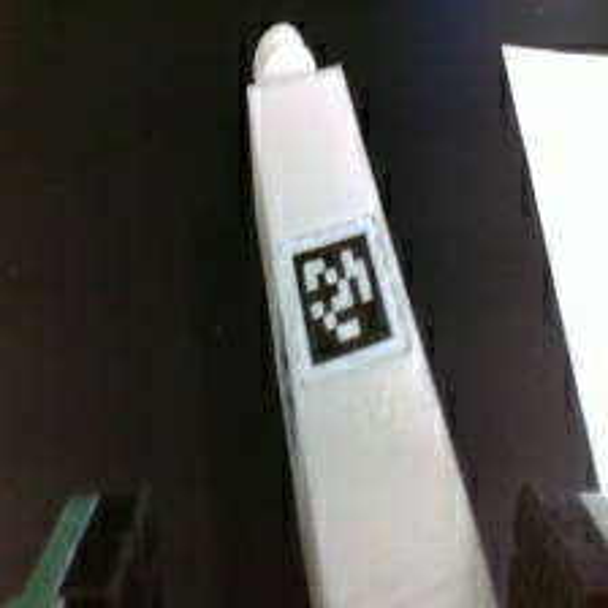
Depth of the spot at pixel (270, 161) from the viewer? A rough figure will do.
12 centimeters

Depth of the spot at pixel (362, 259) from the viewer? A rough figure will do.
11 centimeters

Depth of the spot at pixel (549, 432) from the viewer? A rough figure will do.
12 centimeters

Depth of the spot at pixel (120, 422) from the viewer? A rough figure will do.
12 centimeters

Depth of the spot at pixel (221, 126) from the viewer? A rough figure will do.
17 centimeters

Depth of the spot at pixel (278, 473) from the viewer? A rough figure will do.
12 centimeters

